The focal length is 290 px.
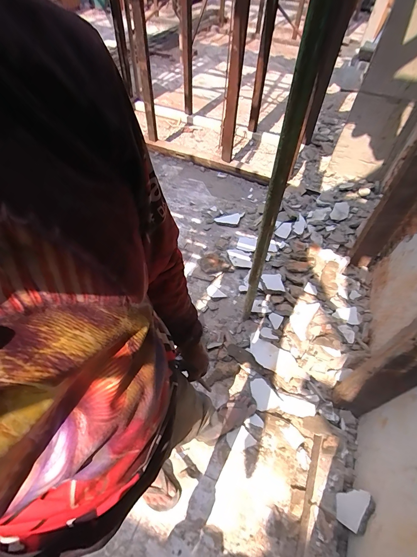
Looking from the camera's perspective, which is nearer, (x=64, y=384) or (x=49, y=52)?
(x=49, y=52)

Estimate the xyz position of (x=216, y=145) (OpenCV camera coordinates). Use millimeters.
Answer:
(71, -1130, 2421)

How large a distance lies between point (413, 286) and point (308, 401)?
597 millimetres

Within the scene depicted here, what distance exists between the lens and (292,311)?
1391 mm

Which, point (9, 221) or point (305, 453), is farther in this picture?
point (305, 453)

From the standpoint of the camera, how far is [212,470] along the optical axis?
1.07m

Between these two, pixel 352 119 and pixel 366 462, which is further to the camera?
pixel 352 119

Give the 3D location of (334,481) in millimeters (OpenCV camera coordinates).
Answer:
(439, 706, 992)

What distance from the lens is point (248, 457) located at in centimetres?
110.4

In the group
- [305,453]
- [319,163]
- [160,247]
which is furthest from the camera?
[319,163]

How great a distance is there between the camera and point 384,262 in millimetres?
1476

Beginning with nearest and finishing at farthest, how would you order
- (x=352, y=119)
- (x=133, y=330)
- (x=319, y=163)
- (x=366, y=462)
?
(x=133, y=330) → (x=366, y=462) → (x=352, y=119) → (x=319, y=163)

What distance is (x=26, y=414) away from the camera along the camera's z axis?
0.19 metres

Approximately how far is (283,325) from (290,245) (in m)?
0.57

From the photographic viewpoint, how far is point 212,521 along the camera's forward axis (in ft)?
3.22

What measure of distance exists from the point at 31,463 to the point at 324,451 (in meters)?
1.11

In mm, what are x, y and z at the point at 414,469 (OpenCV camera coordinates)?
(537, 496, 741)

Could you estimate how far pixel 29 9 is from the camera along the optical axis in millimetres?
165

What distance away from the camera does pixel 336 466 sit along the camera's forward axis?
101.6 cm

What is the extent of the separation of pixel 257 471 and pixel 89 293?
3.838ft

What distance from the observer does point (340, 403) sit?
1.12m

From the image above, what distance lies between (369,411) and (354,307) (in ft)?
1.55

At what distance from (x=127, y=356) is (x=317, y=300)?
132.9 cm
